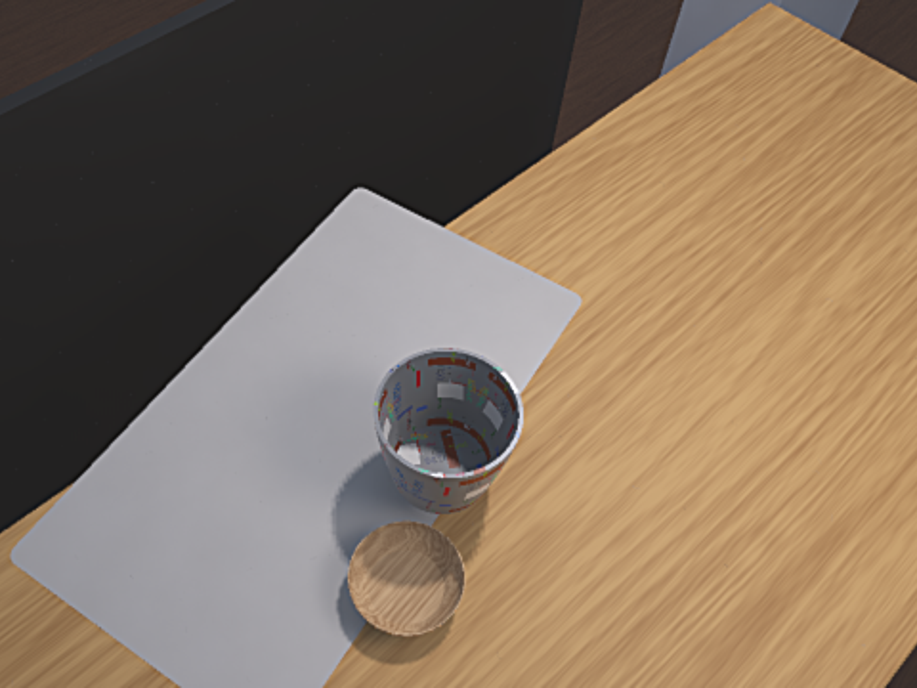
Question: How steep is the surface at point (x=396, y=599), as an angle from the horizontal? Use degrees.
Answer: 0

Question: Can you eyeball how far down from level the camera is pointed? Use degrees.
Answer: 55

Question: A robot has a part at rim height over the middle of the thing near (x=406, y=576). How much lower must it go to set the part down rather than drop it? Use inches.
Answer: 1

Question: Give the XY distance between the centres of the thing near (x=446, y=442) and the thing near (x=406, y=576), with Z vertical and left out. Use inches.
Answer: 4

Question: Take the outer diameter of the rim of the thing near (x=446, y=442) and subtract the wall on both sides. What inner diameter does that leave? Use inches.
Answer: 4

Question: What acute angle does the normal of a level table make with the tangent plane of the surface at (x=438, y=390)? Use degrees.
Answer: 10

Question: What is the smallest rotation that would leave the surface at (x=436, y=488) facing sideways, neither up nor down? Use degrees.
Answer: 7

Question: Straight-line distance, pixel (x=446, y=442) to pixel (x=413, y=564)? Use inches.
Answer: 5

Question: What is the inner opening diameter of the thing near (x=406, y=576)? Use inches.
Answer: 4

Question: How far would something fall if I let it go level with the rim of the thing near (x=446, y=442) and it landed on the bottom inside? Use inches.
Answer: 4

